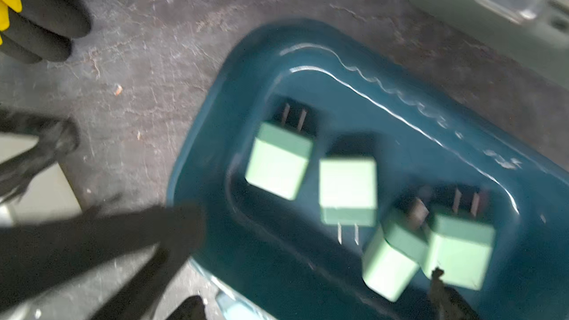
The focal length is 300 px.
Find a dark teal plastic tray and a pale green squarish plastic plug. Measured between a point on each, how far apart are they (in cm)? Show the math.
Dark teal plastic tray: pixel (271, 252), depth ~ 24.5 cm
Pale green squarish plastic plug: pixel (280, 154), depth ~ 21.9 cm
Offset in the image plane ~ 7.6 cm
Depth offset = 24.5 - 21.9 = 2.6 cm
Straight-line distance = sqrt(offset in the image plane**2 + depth offset**2) = sqrt(7.6**2 + 2.6**2) = 8.0 cm
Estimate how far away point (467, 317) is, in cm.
8.7
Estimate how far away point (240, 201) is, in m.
0.25
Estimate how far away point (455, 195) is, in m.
0.23
